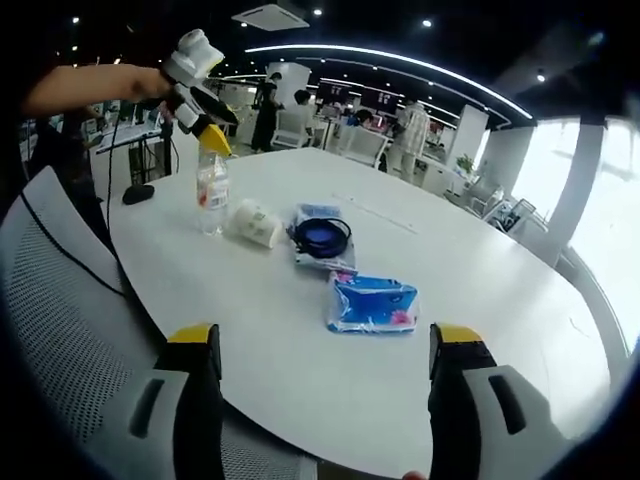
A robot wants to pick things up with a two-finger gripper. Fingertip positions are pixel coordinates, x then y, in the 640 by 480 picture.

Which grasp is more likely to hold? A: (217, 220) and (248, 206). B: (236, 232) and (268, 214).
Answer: B

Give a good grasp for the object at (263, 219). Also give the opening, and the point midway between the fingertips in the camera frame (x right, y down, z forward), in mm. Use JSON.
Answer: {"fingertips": [[256, 247], [289, 229]], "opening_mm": 83, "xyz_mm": [-85, 4, 354]}

